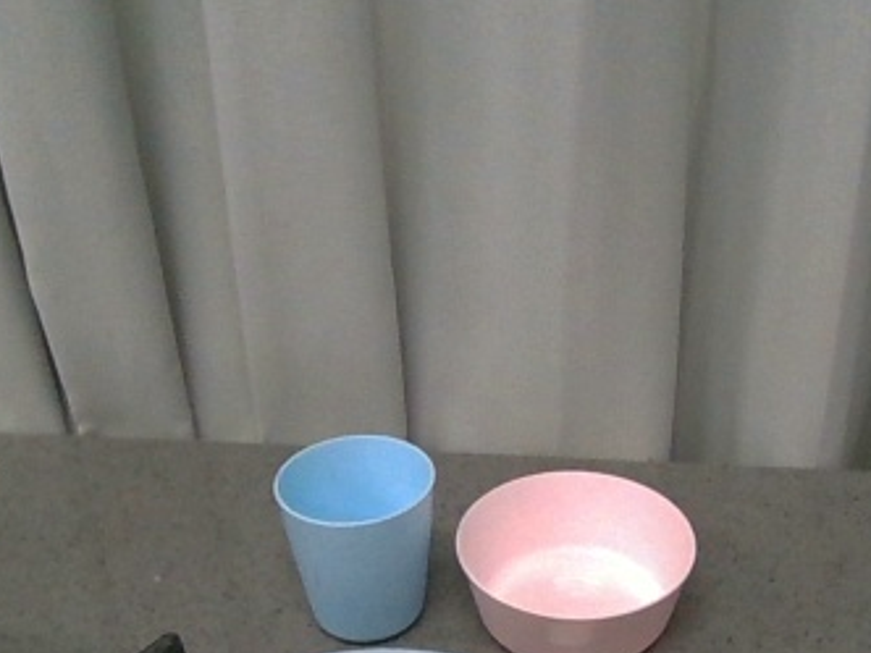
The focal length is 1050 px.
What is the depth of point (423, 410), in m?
0.684
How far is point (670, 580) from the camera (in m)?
0.529
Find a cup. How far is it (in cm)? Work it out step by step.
Pixel: (350, 494)
Opposite edges: (289, 538), (428, 538)
Span in pixels = 428 - 289 = 139 px
Actual span ≈ 6.5 cm
Depth = focal length * actual span / span in pixels = 1050 * 6.5 / 139 = 49.1 cm
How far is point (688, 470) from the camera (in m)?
0.662
